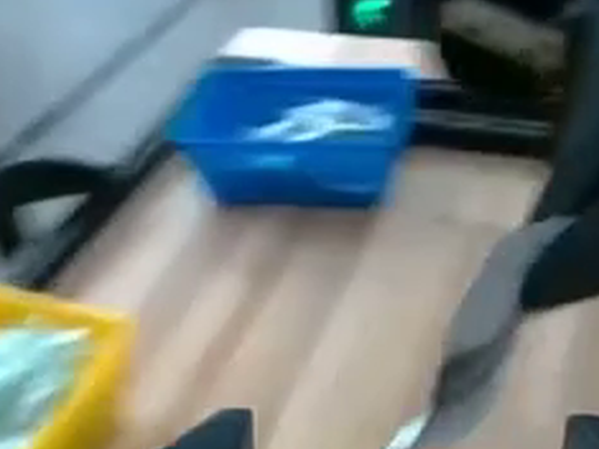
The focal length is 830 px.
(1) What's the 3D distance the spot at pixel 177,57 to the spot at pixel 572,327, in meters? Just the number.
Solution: 2.47
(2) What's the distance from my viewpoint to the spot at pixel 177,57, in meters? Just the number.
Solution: 2.79
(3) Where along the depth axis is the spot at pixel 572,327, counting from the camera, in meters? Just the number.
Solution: 0.46
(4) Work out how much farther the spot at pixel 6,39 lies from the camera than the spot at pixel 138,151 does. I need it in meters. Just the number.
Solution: 2.38
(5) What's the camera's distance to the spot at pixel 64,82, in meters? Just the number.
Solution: 2.69
